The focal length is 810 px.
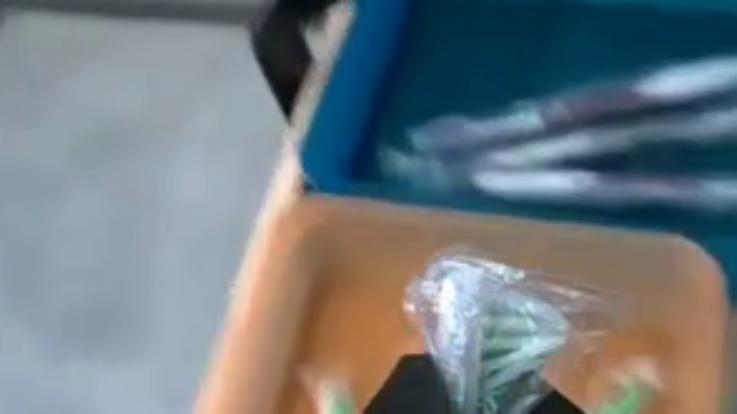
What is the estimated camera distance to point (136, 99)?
66.76 inches

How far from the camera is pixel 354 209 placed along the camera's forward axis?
358 millimetres

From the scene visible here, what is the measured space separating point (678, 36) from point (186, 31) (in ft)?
4.815

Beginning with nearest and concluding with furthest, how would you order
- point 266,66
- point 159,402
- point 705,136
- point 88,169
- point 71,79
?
point 705,136 → point 266,66 → point 159,402 → point 88,169 → point 71,79

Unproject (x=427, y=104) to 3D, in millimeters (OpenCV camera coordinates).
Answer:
(32, -55, 444)

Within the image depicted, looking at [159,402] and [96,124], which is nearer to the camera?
[159,402]

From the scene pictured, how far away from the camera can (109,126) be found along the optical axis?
167.8 cm

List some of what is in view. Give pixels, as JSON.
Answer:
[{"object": "clear-wrapped toothbrush", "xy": [477, 322]}]

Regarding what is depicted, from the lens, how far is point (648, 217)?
37.9 centimetres

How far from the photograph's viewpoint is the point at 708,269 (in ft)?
0.988

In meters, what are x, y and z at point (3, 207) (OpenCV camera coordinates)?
(-0.725, 0.002, 1.632)

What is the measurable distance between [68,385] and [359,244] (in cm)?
117.6

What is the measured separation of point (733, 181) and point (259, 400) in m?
0.240

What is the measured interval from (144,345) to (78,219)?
1.052 feet

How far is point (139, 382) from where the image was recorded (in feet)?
4.492

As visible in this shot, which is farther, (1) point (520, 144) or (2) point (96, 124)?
(2) point (96, 124)

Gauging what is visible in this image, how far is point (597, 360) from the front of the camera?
358 millimetres

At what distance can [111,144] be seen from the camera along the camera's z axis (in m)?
1.652
